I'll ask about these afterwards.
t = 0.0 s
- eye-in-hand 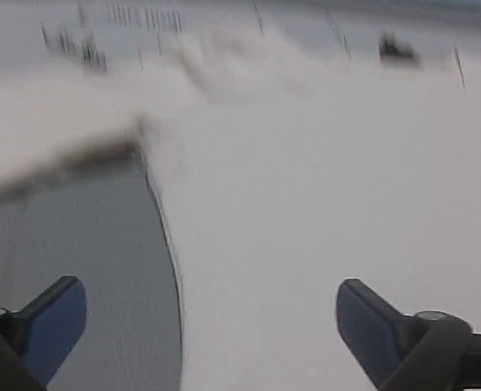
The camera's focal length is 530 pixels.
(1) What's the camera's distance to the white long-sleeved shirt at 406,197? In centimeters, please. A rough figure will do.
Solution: 45 cm
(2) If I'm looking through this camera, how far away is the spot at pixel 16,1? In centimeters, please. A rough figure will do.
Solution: 61 cm
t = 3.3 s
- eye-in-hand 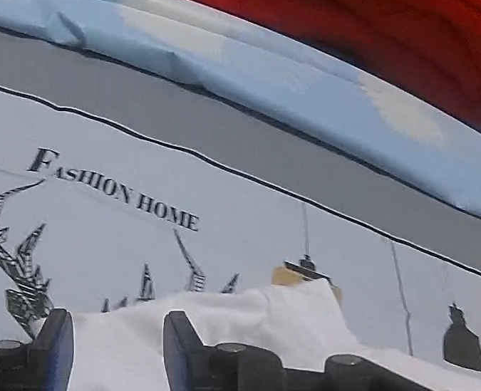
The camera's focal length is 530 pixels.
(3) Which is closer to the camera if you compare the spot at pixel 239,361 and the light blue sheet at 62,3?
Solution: The spot at pixel 239,361
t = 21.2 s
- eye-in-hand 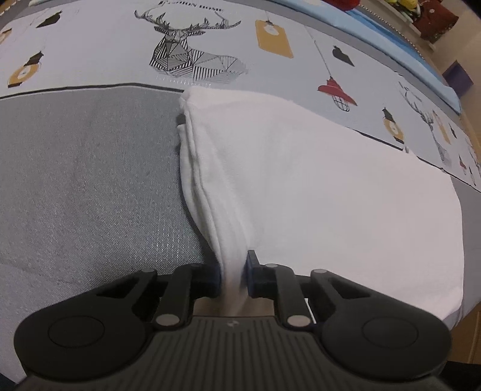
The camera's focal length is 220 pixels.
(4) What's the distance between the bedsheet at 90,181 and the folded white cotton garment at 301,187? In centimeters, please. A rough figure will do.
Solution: 19 cm
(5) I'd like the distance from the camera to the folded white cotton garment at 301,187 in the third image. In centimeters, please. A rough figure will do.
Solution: 20 cm
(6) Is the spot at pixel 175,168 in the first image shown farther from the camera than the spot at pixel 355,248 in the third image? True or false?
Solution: True
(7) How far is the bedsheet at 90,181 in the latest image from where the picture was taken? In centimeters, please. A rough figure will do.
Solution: 16 cm
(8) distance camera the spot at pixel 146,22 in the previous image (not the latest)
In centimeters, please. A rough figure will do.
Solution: 50 cm
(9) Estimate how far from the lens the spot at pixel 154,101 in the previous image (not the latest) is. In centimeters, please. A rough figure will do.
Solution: 46 cm
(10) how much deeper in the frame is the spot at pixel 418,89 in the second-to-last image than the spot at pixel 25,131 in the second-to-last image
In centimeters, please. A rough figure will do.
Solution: 35 cm
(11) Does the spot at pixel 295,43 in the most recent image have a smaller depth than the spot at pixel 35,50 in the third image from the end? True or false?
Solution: True
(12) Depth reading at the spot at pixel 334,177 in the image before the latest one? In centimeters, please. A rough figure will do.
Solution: 50 cm
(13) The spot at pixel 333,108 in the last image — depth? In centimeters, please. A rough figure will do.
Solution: 28 cm
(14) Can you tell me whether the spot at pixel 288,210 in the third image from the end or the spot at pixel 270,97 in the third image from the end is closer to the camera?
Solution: The spot at pixel 288,210 in the third image from the end
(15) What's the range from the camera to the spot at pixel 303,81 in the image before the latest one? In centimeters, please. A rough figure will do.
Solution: 57 cm
